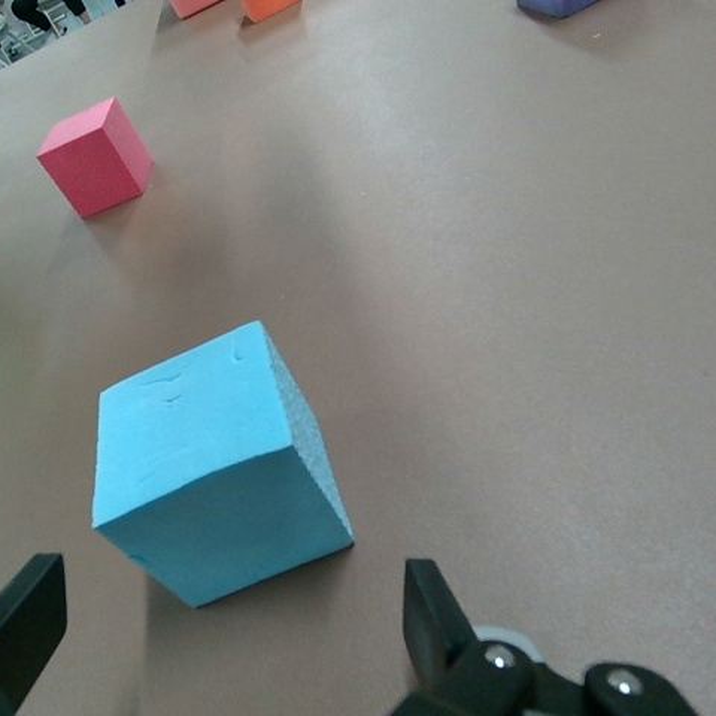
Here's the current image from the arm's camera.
What's the left-right, up-down, front-back correction to get the jaws on the block seen at <220, 498>? Roughly is fine.
left by 1 centimetre, up by 2 centimetres, forward by 0 centimetres

